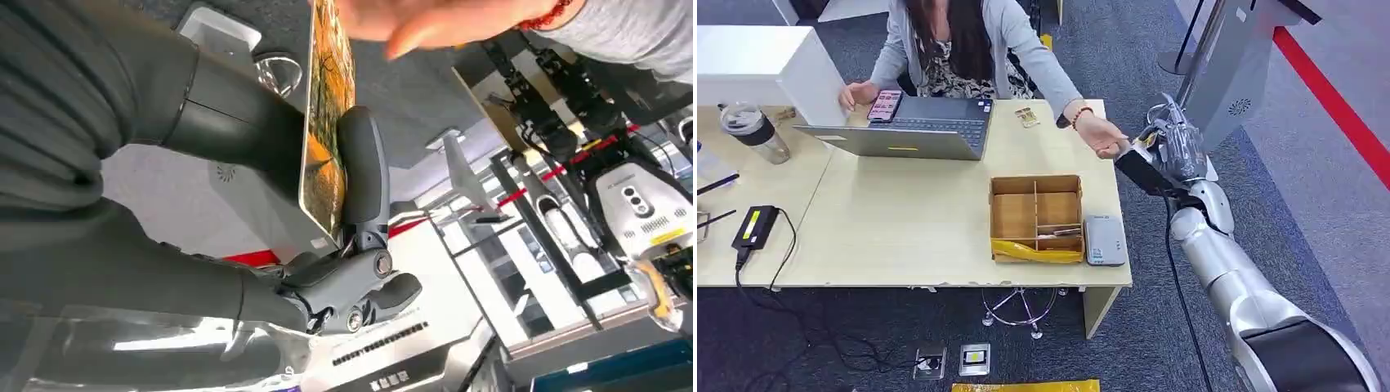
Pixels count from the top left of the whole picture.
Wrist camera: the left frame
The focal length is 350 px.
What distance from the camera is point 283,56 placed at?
4.854ft

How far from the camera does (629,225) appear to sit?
142.2 centimetres

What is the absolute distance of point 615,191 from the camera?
1.446 m

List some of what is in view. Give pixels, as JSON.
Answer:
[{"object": "card", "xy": [327, 122]}]

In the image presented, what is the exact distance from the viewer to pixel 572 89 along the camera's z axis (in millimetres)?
1587

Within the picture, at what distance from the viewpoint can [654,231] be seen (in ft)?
4.527

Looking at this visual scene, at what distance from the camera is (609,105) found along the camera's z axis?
1.432 metres

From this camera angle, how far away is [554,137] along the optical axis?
155.6cm
